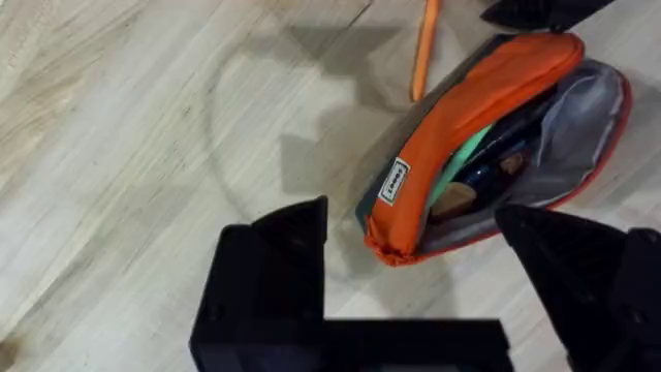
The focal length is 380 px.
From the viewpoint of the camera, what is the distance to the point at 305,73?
1.095 feet

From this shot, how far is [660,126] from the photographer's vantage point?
342 millimetres

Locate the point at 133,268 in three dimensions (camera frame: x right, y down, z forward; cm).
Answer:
(-19.3, 7.8, 37.5)

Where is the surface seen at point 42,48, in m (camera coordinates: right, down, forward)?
(-0.251, -0.125, 0.331)

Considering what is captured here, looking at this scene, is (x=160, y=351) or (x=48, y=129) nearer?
(x=48, y=129)

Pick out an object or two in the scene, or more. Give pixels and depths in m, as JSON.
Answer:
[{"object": "green shaft", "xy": [465, 155], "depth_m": 0.299}, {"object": "bag", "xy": [485, 155], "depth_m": 0.316}]

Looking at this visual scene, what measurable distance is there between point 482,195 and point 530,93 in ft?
0.325

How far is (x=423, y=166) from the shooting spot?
0.282 meters

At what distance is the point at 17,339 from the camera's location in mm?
394

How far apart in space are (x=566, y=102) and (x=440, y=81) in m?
0.099

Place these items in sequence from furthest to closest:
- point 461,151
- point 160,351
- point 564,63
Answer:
point 160,351
point 461,151
point 564,63

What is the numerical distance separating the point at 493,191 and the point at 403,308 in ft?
0.487

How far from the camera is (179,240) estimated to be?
0.368m

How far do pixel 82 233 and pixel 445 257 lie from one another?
0.357 m

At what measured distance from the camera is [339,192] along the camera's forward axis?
0.356m

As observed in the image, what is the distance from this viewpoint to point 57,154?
0.351 m

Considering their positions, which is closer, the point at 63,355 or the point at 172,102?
the point at 172,102

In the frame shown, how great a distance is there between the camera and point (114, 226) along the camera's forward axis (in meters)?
0.366
